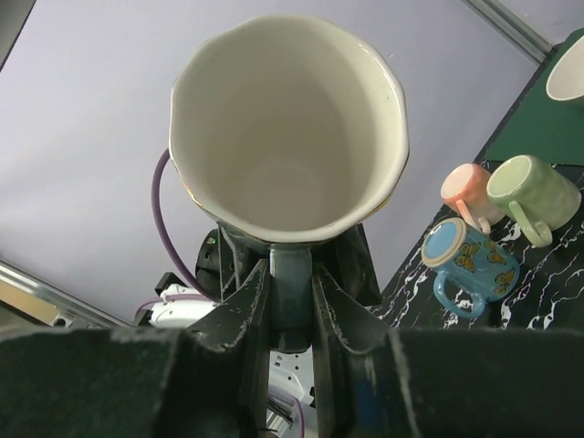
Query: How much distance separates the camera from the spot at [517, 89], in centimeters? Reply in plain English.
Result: The depth of the spot at [517, 89] is 79.1 centimetres.
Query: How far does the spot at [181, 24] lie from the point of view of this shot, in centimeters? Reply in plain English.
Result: The spot at [181, 24] appears at a camera distance of 70.2 centimetres.
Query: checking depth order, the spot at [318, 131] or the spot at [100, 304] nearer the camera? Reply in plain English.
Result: In this photo, of the spot at [318, 131] and the spot at [100, 304], the one closer to the camera is the spot at [318, 131].
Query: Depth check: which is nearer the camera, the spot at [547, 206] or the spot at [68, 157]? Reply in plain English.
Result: Of the spot at [68, 157] and the spot at [547, 206], the one nearer the lens is the spot at [547, 206].
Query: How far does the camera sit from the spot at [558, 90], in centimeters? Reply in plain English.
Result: Relative to the camera, the spot at [558, 90] sits at a depth of 54.4 centimetres.
